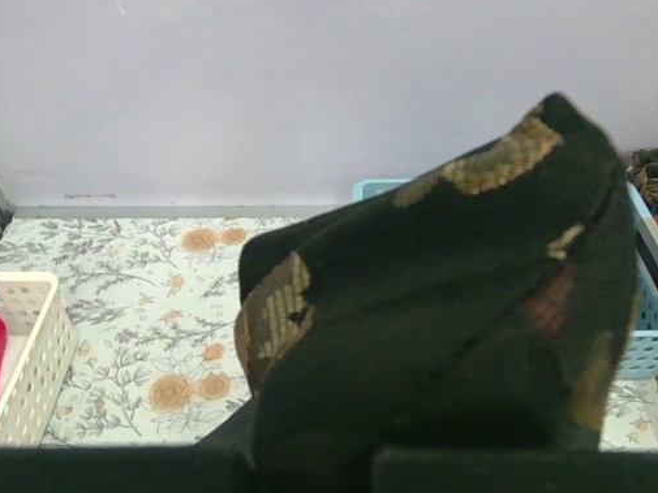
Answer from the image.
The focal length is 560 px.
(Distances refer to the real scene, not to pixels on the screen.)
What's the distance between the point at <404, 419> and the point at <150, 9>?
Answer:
22.5 inches
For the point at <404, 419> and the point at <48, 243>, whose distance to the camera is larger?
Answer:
the point at <48, 243>
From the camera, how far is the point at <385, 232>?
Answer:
3.0 inches
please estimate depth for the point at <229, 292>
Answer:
23.6 inches
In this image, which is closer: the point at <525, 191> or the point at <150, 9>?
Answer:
the point at <525, 191>
